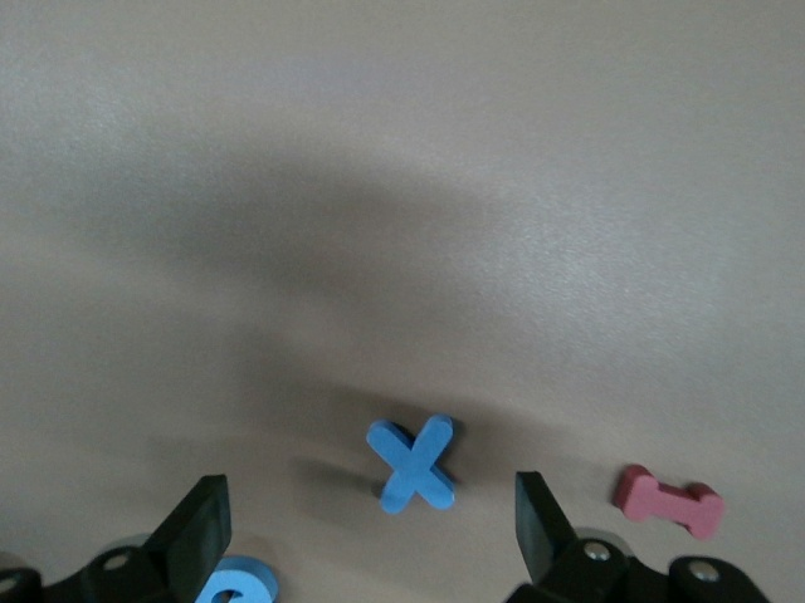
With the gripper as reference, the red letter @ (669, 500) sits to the right.
